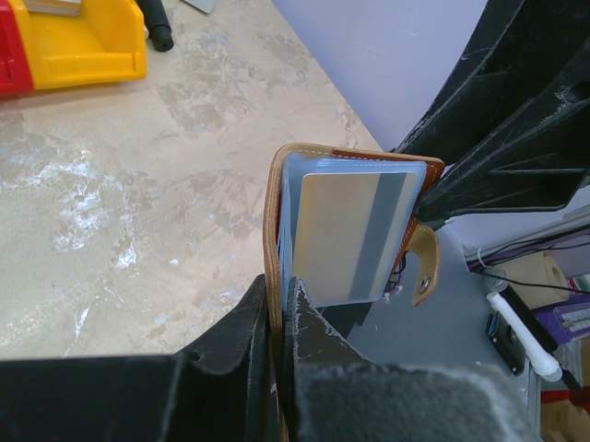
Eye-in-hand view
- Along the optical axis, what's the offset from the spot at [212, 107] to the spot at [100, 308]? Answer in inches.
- Approximately -7.1 in.
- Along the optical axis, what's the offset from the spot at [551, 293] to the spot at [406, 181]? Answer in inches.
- Approximately -24.5 in.
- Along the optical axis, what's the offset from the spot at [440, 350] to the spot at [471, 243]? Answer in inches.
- Approximately 7.6 in.
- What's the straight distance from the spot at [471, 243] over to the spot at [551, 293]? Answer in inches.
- Approximately 8.3 in.
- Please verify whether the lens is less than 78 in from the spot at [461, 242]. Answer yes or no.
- Yes.
